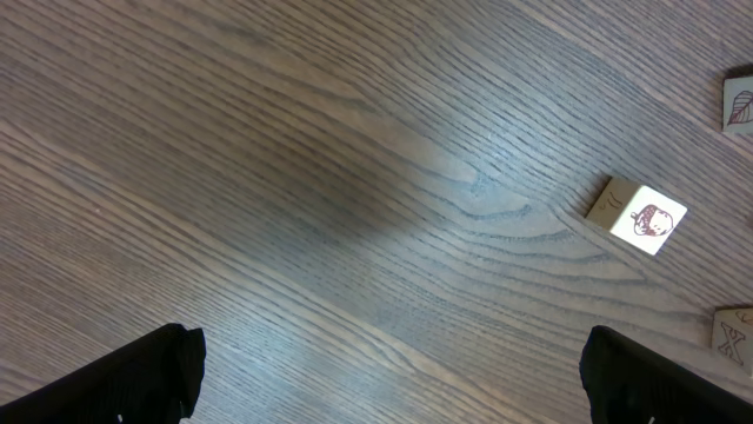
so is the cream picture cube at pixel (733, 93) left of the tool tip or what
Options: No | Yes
No
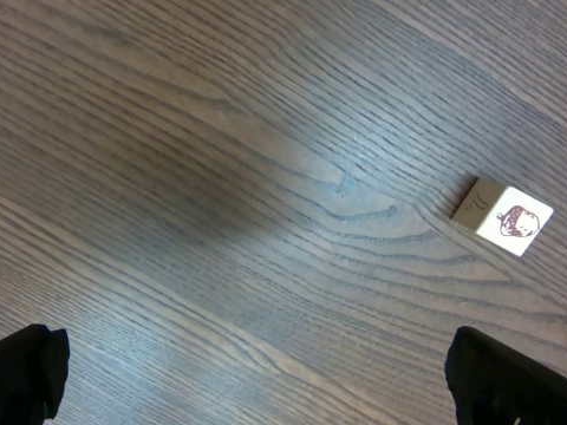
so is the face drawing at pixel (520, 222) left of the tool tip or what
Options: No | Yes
No
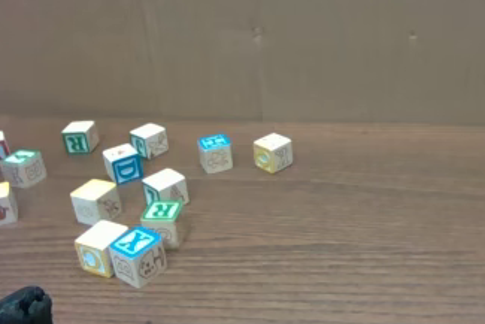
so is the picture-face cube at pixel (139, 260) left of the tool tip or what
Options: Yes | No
Yes
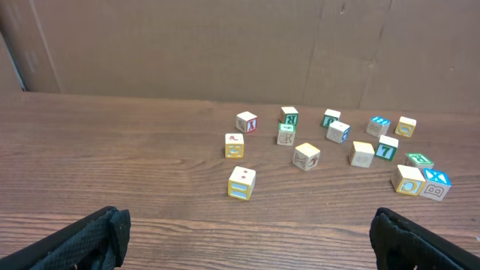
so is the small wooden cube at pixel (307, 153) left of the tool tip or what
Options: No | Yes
No
